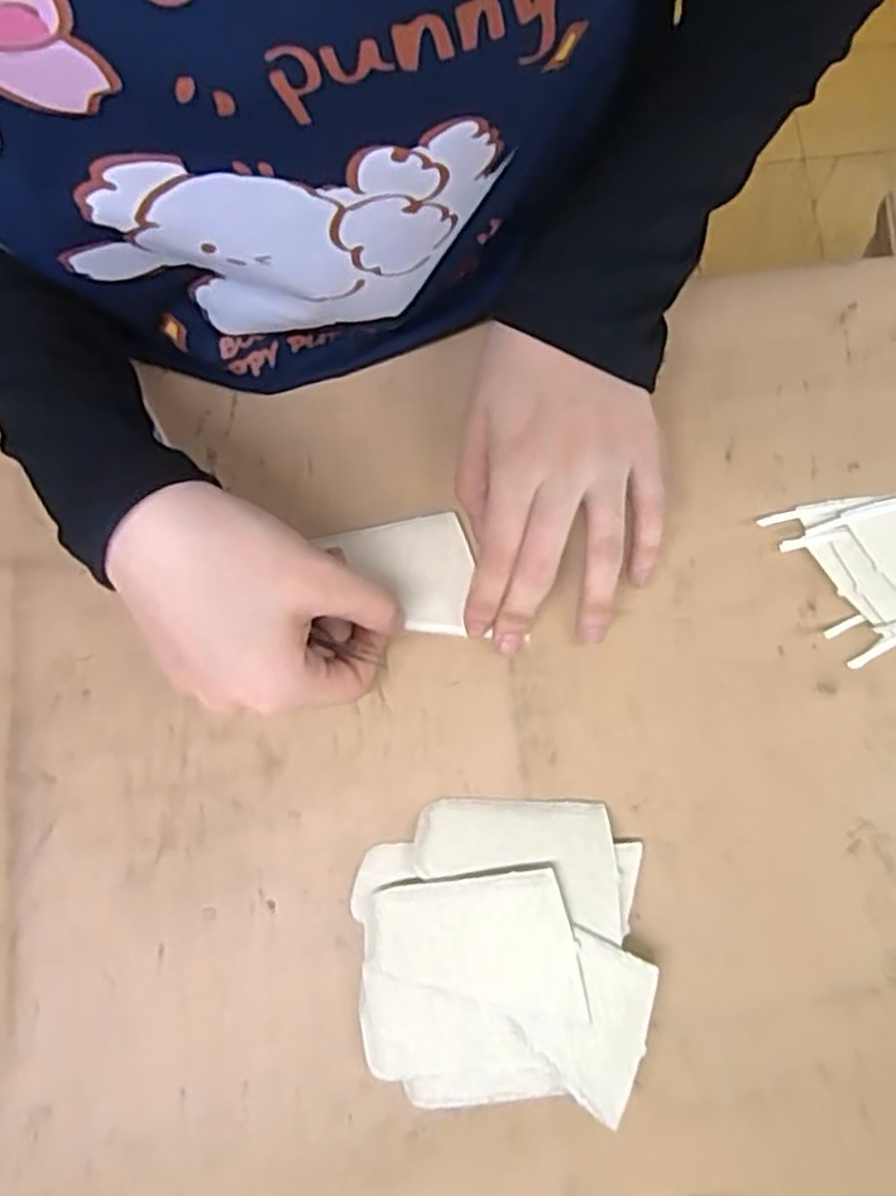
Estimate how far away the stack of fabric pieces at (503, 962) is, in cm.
32.0
